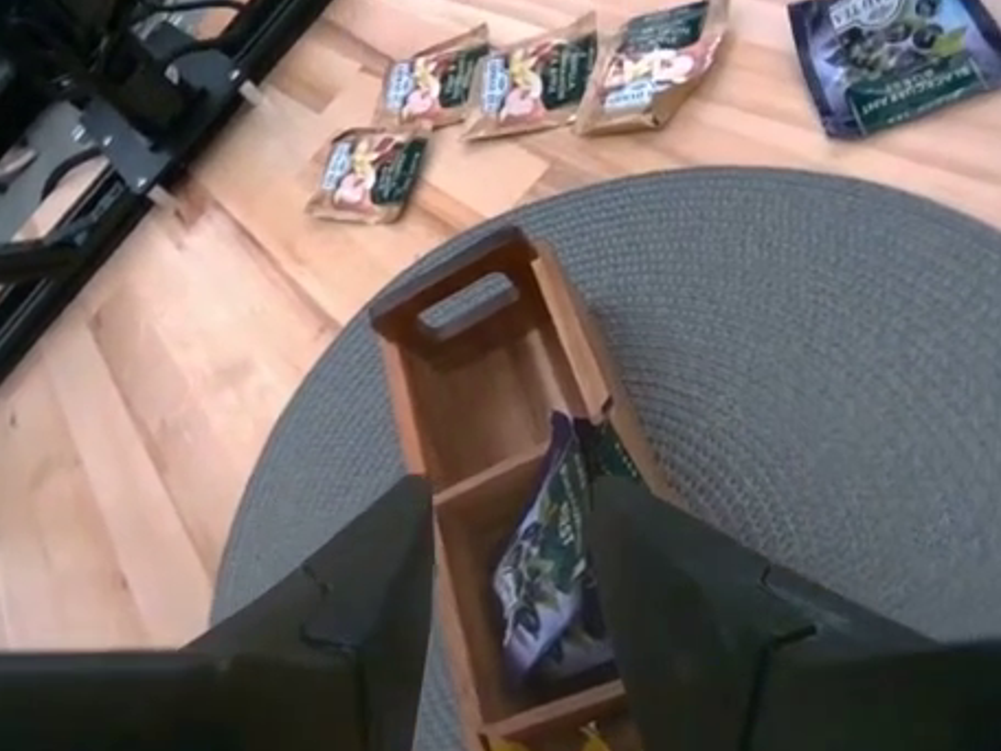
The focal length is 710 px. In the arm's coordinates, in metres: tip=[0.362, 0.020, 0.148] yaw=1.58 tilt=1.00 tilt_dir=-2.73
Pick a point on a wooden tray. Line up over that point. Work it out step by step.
Wooden tray: pixel (508, 365)
Spot straight below the gripper: (739, 654)
Gap right in the image ≈ -0.070 m
Gap up in the image ≈ 0.124 m
Image right, in the arm's axes = (cos(yaw), sin(yaw)) = (cos(1.58), sin(1.58)) = (-0.009, 1.000)
Image up, in the arm's axes = (-sin(yaw), cos(yaw)) = (-1.000, -0.009)
Move = gap right · image right + gap up · image up = -0.070 · (-0.009, 1.000) + 0.124 · (-1.000, -0.009) = (-0.123, -0.071) m
New position = tip + move = (0.362, 0.020) + (-0.123, -0.071) = (0.239, -0.051) m
Distance to move = √((-0.123)² + (-0.071)²) = 0.142 m
Already lined up (within 0.02 m)? 0.142 ≥ 0.02, so no
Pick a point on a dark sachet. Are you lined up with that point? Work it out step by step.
Dark sachet: pixel (907, 51)
Spot straight below the gripper: (739, 654)
Gap right in the image ≈ 0.109 m
Gap up in the image ≈ 0.218 m
Image right, in the arm's axes = (cos(yaw), sin(yaw)) = (cos(1.58), sin(1.58)) = (-0.009, 1.000)
Image up, in the arm's axes = (-sin(yaw), cos(yaw)) = (-1.000, -0.009)
Move = gap right · image right + gap up · image up = 0.109 · (-0.009, 1.000) + 0.218 · (-1.000, -0.009) = (-0.219, 0.107) m
New position = tip + move = (0.362, 0.020) + (-0.219, 0.107) = (0.143, 0.127) m
Distance to move = √((-0.219)² + 0.107²) = 0.244 m
Lined up (within 0.02 m)? 0.244 ≥ 0.02, so no
